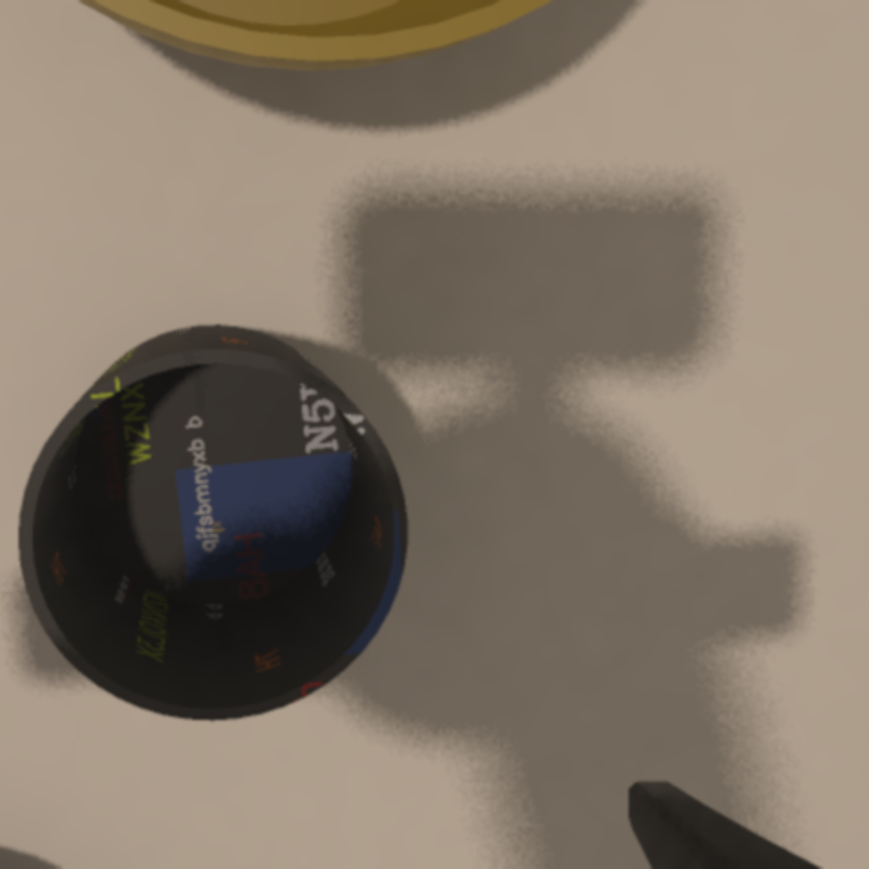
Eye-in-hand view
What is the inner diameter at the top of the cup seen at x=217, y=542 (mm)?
56
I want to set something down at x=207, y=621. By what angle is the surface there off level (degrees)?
88
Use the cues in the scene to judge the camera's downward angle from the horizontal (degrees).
73
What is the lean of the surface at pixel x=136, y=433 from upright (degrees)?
90
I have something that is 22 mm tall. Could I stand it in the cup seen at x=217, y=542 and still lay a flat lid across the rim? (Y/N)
Y
